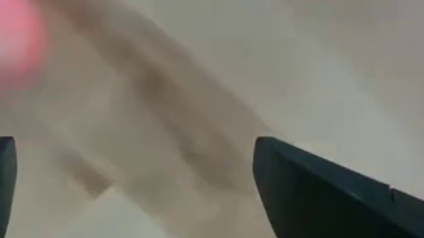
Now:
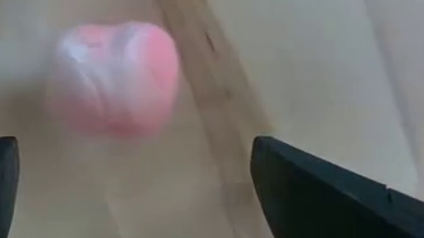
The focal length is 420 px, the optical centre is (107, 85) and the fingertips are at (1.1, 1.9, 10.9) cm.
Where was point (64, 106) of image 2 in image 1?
out of view
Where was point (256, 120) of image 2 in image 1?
[140, 25]
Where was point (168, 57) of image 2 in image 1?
[13, 12]
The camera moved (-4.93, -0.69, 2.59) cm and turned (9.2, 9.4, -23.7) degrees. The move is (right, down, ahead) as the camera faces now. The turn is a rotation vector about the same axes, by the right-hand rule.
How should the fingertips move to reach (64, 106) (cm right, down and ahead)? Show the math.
Match in image 1: out of view, so can't triangulate
Depth by eye ≈ 10.2 cm
Right of the camera = (x − centre x) × depth / focal length = (64 − 107) × 10.2 / 420 = -1.0 cm
Down from the camera = (y − centre y) × depth / focal length = (106 − 85) × 10.2 / 420 = 0.5 cm
From the fingertips = (right, down, depth) − fingertips = (-1.0, 0.5, 10.2) − (1.1, 1.9, 10.9) = (-2.1, -1.4, -0.7) cm
Between the fingers? maybe
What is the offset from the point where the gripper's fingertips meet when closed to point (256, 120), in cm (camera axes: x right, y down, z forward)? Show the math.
Match in image 1: (140, 25)
Lens distortion: small
Corrected for the turn = (140, 25) rotated by (-9.2, -9.4, 23.7) degrees = (80, 95)
Shift in x = 80 − 256 = -176 px
Pixels from centre = 80 − 107 = -27 px
Depth = (focal length × move right − pixels from centre × move ahead) / shift = (420 × (-4.93) − (-27) × 2.59) / (-176) = (-2070.6 − (-69.93)) / (-176) = -2000.67 / (-176) = 11.4 cm
Right of the camera = (x − centre x) × depth / focal length = (256 − 107) × 11.4 / 420 = 4.0 cm
Down from the camera = (y − centre y) × depth / focal length = (120 − 85) × 11.4 / 420 = 0.9 cm
From the fingertips = (right, down, depth) − fingertips = (4.0, 0.9, 11.4) − (1.1, 1.9, 10.9) = (2.9, -1.0, 0.5) cm
Between the fingers? maybe
